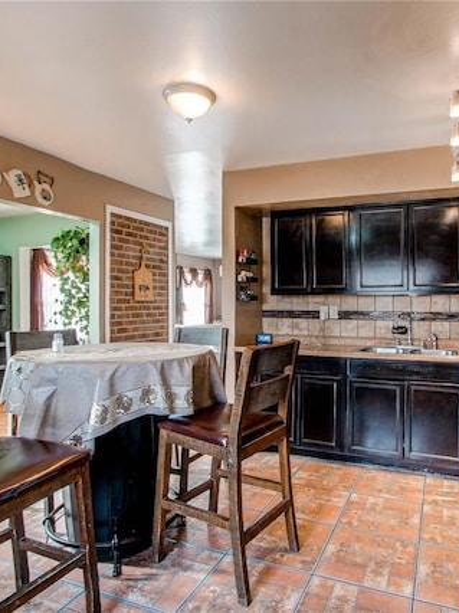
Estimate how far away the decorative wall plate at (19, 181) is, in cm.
315.4
